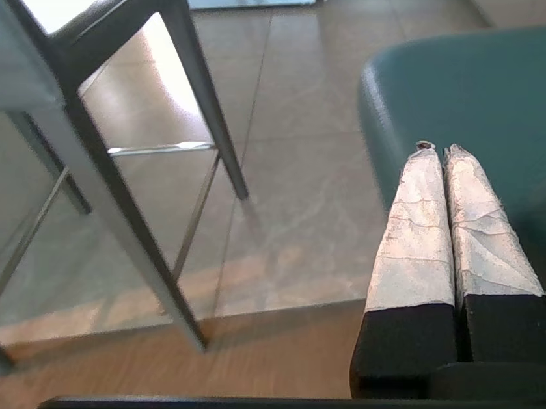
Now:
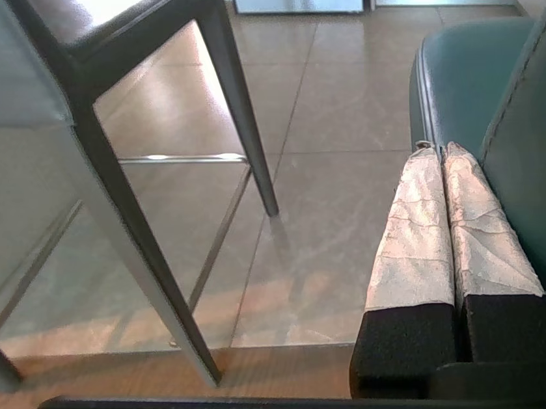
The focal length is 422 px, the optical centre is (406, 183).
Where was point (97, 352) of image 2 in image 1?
[84, 333]
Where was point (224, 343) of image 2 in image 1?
[207, 313]
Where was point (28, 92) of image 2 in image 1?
[24, 77]
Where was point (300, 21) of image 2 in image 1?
[254, 15]
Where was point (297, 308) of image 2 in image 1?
[273, 278]
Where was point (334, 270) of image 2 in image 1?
[306, 242]
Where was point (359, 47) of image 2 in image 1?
[314, 37]
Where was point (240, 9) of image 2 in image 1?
[191, 5]
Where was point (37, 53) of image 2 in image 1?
[30, 42]
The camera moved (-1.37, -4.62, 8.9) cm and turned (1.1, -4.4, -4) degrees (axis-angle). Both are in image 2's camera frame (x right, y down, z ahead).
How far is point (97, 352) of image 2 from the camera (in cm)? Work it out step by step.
Same point in image 1: (84, 333)
Lens distortion: too large to triangulate
Depth ≈ 78.3 cm
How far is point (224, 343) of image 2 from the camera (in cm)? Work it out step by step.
Same point in image 1: (207, 313)
Lens distortion: small
Without the rotation = (207, 313) rotated by (-1.1, 4.4, 4) degrees = (236, 305)
Shift in y = 305 − 343 = -38 px
Pixels from centre = 305 − 183 = 122 px
Depth = (focal length × move down − pixels from centre × move ahead) / shift = (422 × (-4.62) − 122 × 8.9) / (-38) = (-1949.64 − 1085.8) / (-38) = -3035.44 / (-38) = 79.9 cm
